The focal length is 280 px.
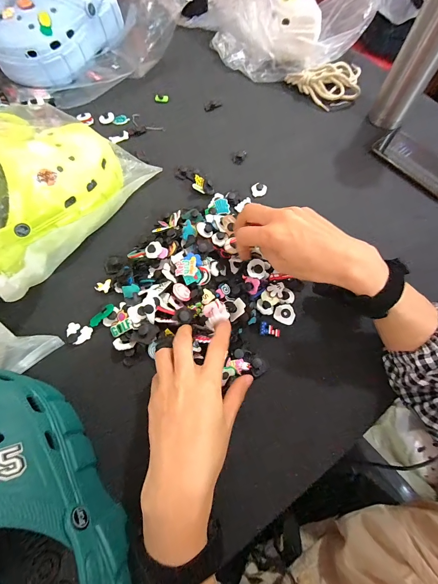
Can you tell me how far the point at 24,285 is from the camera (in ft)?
1.048

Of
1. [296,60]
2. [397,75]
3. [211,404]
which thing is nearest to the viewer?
[211,404]

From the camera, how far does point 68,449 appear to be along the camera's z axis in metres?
0.250

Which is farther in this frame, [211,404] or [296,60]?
[296,60]

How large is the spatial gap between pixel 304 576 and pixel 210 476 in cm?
19.6

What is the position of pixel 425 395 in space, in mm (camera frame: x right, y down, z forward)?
(225, 112, 303)

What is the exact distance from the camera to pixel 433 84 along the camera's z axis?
4.597 feet

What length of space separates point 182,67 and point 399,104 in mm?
414

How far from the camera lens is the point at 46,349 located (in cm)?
33.1

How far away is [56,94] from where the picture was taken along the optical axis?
0.508 m

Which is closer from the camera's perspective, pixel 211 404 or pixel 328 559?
pixel 211 404

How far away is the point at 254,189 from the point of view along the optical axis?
439mm

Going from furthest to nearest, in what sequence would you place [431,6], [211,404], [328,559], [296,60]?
[296,60] > [431,6] > [328,559] > [211,404]

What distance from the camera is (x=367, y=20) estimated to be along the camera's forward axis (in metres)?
0.499

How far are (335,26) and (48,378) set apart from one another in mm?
785

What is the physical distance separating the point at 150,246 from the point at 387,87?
1.552ft

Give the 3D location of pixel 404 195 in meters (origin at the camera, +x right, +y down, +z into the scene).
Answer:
(0.311, -0.162, 0.468)

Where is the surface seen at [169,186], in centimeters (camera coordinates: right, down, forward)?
(-7.8, -16.7, 44.4)

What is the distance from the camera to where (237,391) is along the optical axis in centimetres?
28.2

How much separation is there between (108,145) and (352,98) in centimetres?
45.1

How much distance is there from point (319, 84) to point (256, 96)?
0.374 ft

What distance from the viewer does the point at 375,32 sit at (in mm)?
1006

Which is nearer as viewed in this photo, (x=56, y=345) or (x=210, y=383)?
(x=210, y=383)
